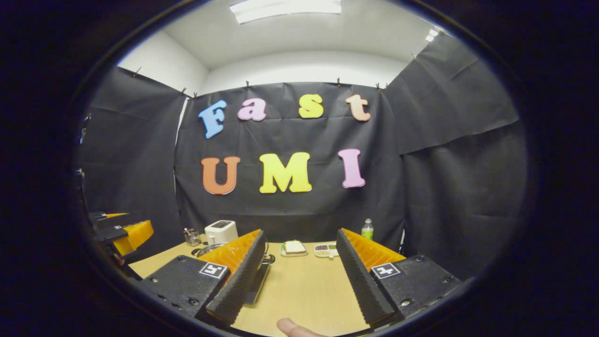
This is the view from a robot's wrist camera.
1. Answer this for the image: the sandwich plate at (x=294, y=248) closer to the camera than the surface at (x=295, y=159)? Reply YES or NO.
YES
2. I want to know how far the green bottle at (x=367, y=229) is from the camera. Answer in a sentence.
The green bottle at (x=367, y=229) has a depth from the camera of 0.645 m.
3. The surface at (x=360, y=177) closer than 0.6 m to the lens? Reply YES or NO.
NO
